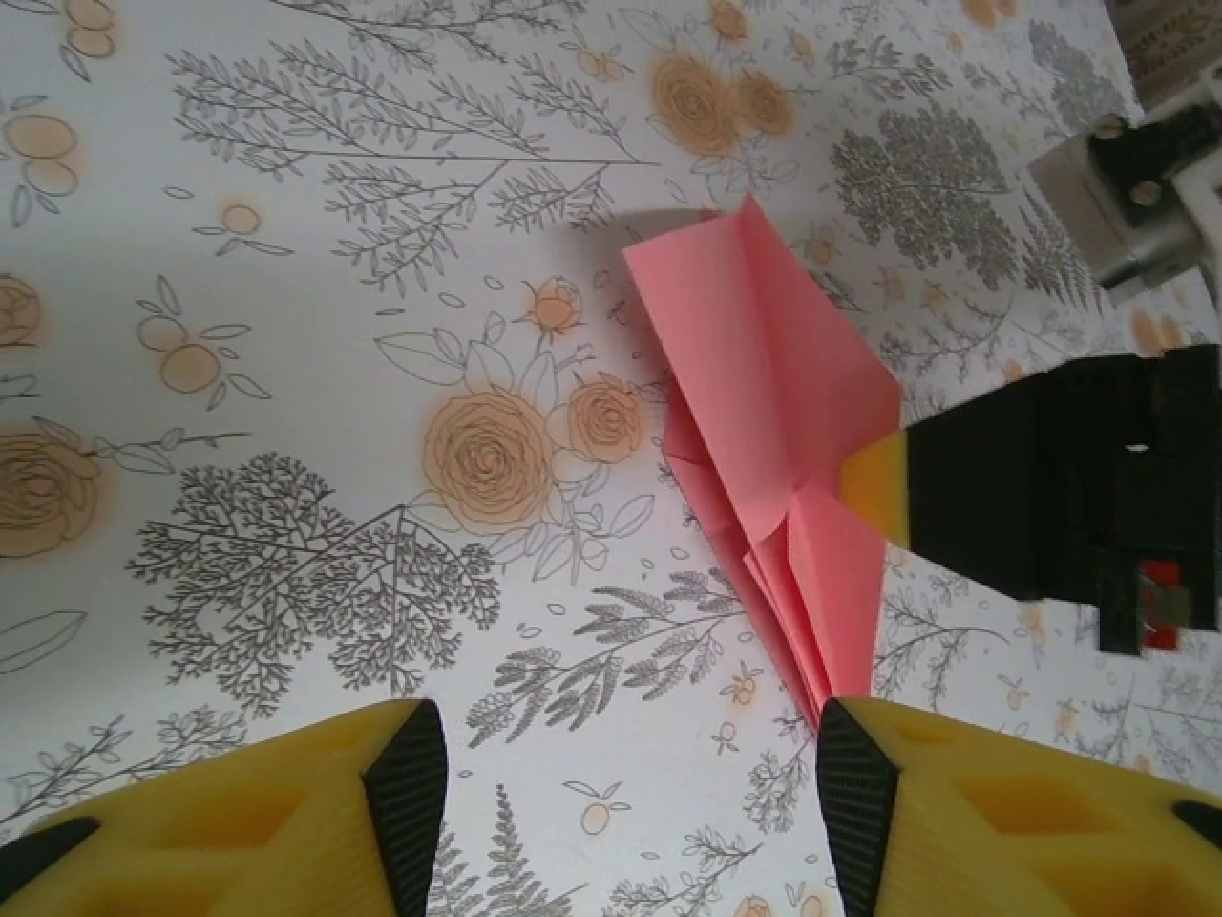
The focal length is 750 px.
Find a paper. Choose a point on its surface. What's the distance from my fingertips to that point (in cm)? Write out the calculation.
Where the fingertips would meet: pixel (631, 732), depth ≈ 9.4 cm
Paper: pixel (783, 392), depth ≈ 24.8 cm
Ahead = object depth - fingertip depth = 24.8 - 9.4 = 15.4 cm
Right of the fingertips ≈ 5.4 cm
Down from the fingertips ≈ -5.7 cm
Distance = sqrt(ahead^2 + right^2 + down^2) = sqrt(15.4^2 + 5.4^2 + (-5.7)^2) = 17.3 cm
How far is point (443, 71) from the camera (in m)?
0.233
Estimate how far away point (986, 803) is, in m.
0.071
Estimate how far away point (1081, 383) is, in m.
0.183
